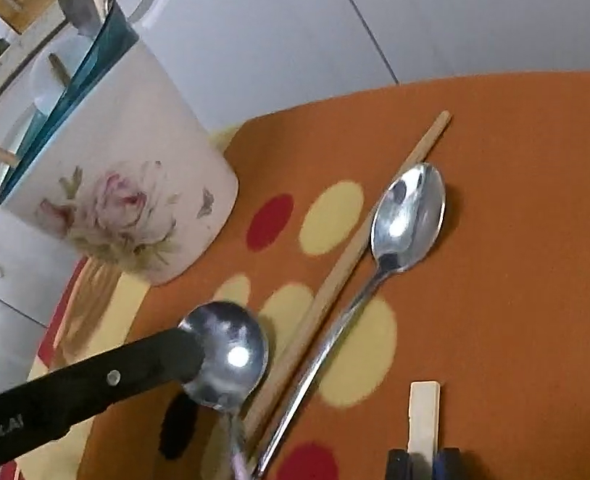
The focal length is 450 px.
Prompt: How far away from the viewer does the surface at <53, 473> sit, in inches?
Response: ~10 inches.

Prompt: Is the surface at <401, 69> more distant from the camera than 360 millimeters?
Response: Yes.

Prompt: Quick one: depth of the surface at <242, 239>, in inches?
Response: ~9 inches.

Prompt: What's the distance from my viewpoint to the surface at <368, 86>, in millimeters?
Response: ~619 millimeters.

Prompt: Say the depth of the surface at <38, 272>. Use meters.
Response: ~0.67 meters.

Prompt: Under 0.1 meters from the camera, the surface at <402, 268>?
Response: No.

